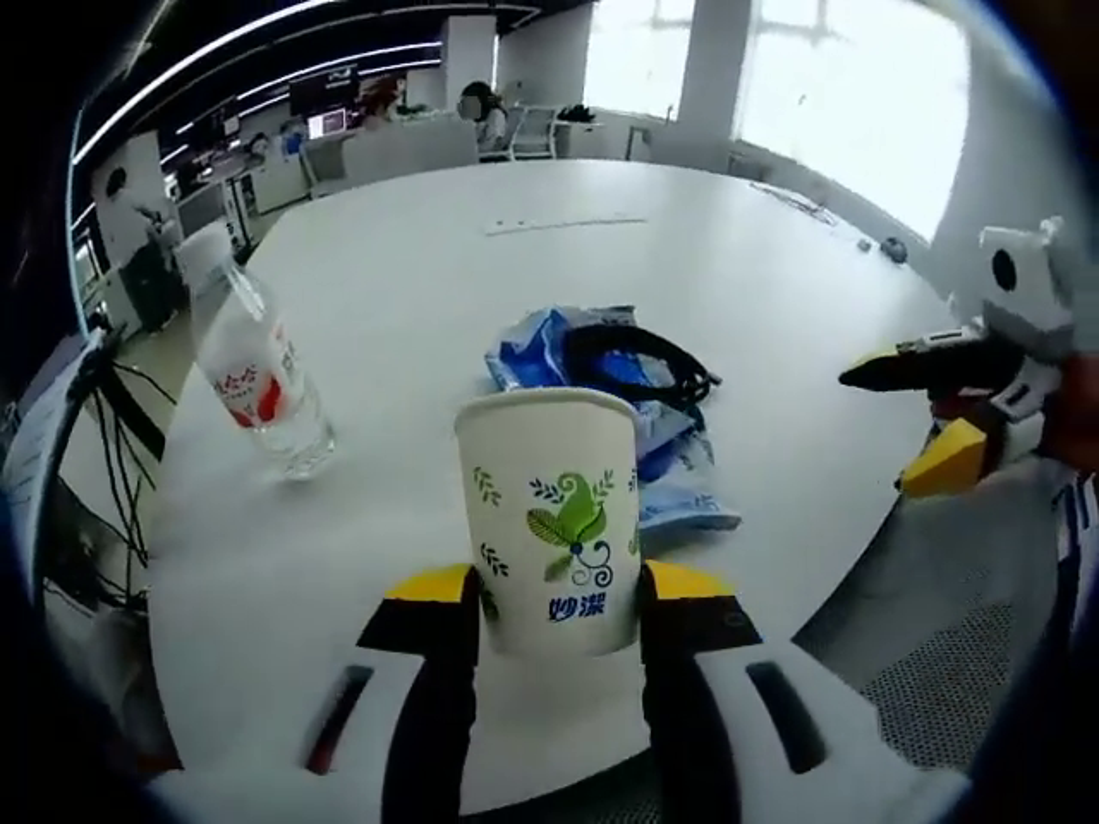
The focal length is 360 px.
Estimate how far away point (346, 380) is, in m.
0.27
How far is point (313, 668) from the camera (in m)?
0.13
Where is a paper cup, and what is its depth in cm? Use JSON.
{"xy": [546, 454], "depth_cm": 9.9}
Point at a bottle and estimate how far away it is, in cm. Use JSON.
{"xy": [280, 407], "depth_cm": 16.3}
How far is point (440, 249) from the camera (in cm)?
44.6
